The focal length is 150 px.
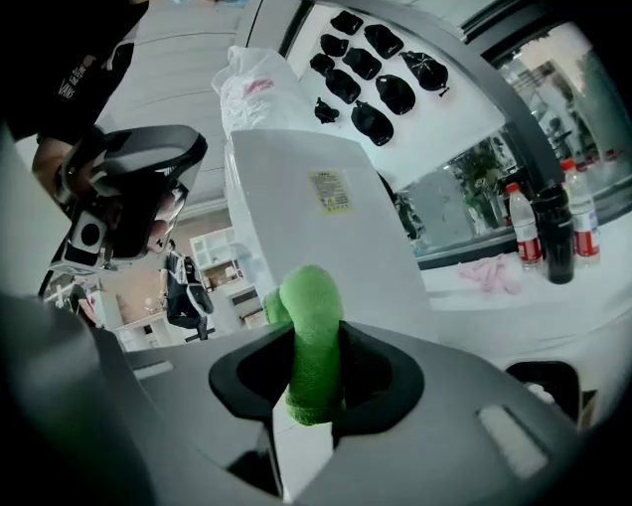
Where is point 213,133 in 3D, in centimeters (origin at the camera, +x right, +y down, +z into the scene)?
(-156.9, -180.5, 163.8)

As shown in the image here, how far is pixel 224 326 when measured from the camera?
2.439m

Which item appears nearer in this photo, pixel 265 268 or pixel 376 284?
pixel 265 268

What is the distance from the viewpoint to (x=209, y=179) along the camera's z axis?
250.7 cm

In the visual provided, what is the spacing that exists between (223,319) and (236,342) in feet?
10.469

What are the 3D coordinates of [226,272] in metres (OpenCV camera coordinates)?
(-1.858, 0.418, 2.829)

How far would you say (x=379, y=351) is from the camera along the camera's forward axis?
64mm

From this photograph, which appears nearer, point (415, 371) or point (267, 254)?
point (415, 371)

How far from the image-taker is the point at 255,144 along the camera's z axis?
164mm

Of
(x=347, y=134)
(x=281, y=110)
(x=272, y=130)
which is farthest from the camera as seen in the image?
(x=347, y=134)

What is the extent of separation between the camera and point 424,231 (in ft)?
2.170

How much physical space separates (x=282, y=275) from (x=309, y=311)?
0.063 metres

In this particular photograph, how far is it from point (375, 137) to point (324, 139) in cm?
53.7

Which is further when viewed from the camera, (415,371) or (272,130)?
(272,130)

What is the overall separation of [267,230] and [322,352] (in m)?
0.123

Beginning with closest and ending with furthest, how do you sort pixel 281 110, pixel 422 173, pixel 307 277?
pixel 307 277, pixel 281 110, pixel 422 173

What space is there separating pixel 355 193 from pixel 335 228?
0.083m

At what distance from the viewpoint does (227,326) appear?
2469 millimetres

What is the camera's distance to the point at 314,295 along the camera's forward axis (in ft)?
0.328

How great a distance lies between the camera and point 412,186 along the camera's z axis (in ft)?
1.965

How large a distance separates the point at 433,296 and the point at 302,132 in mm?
533

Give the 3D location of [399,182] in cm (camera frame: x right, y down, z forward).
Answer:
(39.3, -32.9, 60.8)

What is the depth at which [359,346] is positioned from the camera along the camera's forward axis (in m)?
0.076
